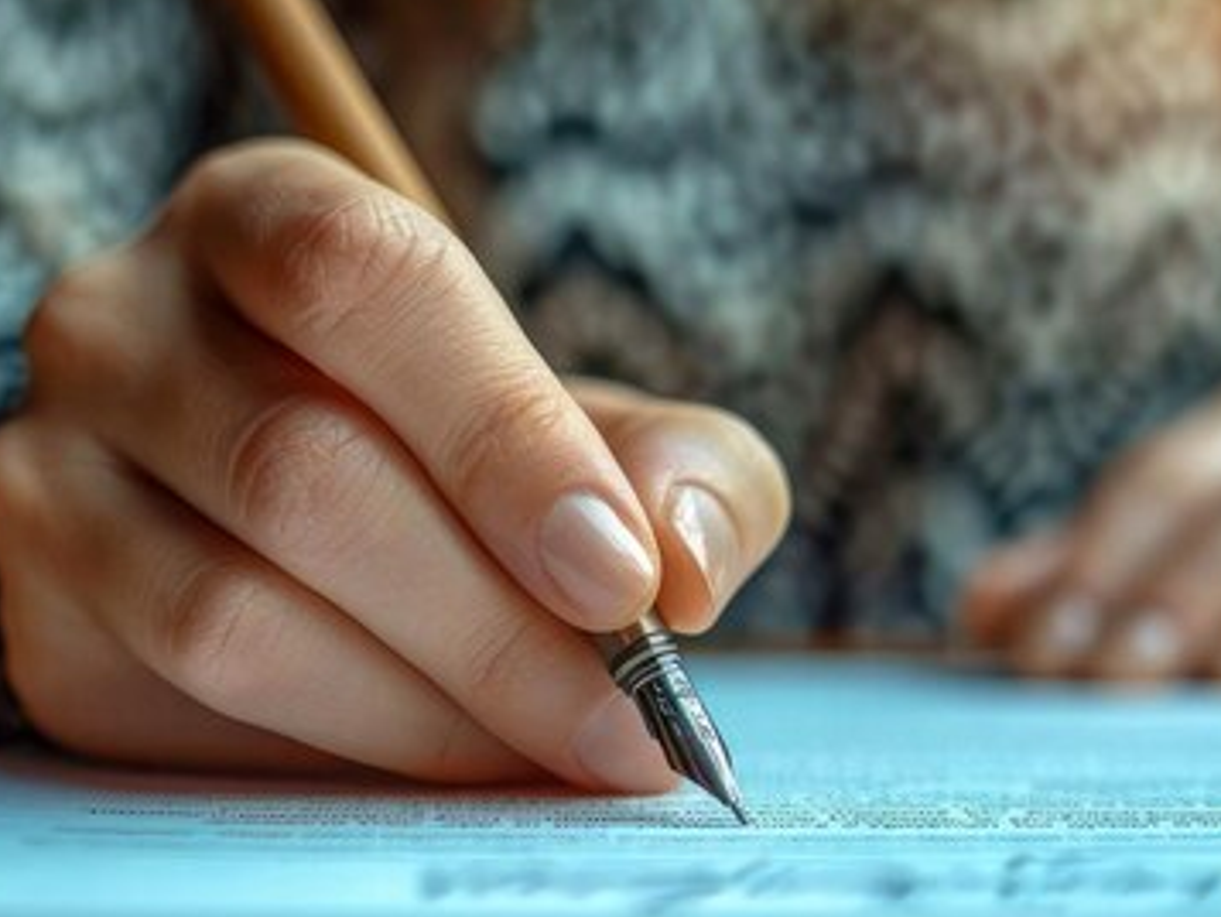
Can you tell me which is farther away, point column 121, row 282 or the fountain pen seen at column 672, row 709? Point column 121, row 282
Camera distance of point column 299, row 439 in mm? Approximately 304 mm
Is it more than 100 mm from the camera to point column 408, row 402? Yes
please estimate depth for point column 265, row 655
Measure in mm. Approximately 306 mm
